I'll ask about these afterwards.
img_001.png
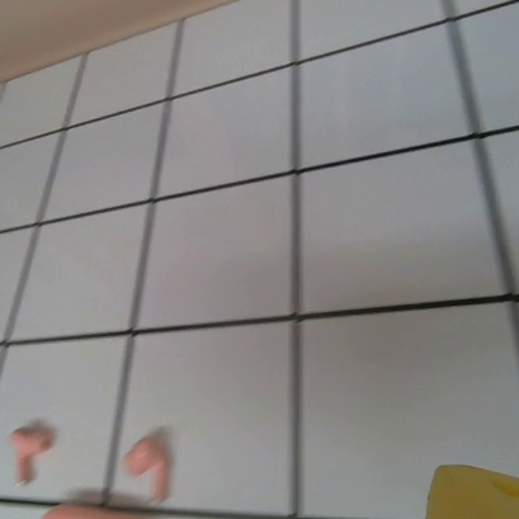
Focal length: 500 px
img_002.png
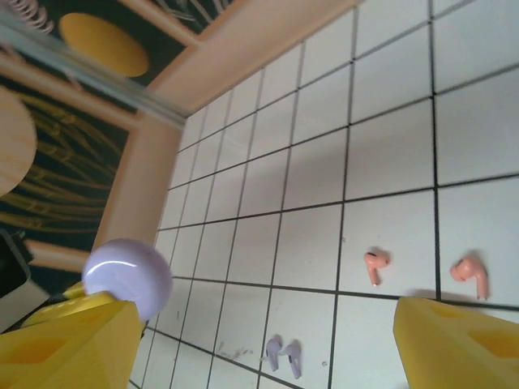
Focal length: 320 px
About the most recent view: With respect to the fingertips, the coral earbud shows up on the right side of the frame.
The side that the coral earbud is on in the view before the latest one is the left.
